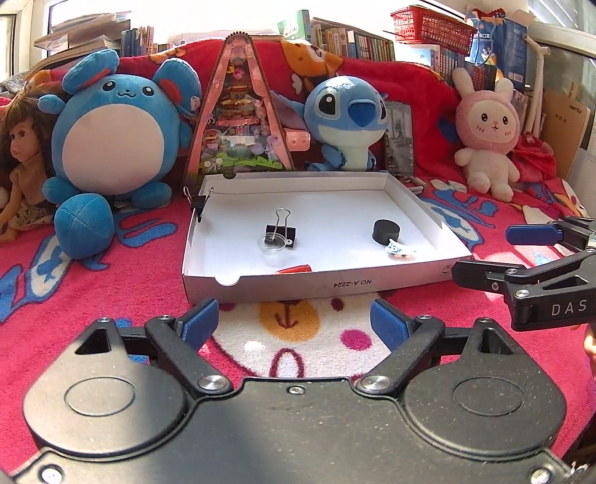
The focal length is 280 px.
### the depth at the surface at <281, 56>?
That's 16.7 in.

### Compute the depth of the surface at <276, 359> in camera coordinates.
7.7 in.

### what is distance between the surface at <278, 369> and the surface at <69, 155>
About 13.6 in, straight-line.

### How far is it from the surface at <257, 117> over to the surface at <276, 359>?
12.9 in or so.

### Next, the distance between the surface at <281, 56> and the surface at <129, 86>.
~10.6 in

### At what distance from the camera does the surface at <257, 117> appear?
15.0 in or so.

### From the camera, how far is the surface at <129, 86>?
About 11.2 in from the camera.

